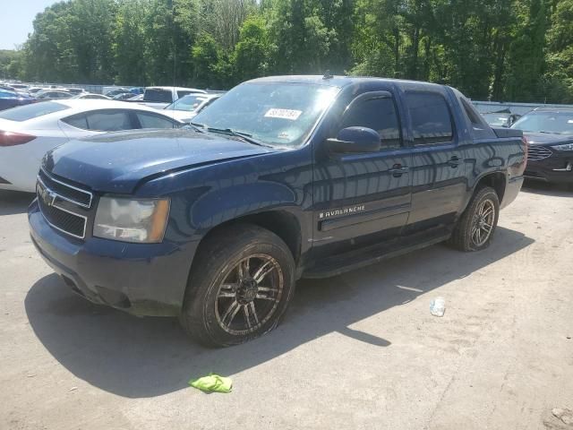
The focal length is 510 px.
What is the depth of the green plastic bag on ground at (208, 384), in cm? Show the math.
Opposite edges: (189, 383), (232, 382)
Actual size ≈ 25.9 cm
Size in the image = √((232 − 189)² + (383 − 382)²) = 43 px
Distance = focal length × actual size / size in the image = 510 × 25.9 / 43 = 307.2 cm
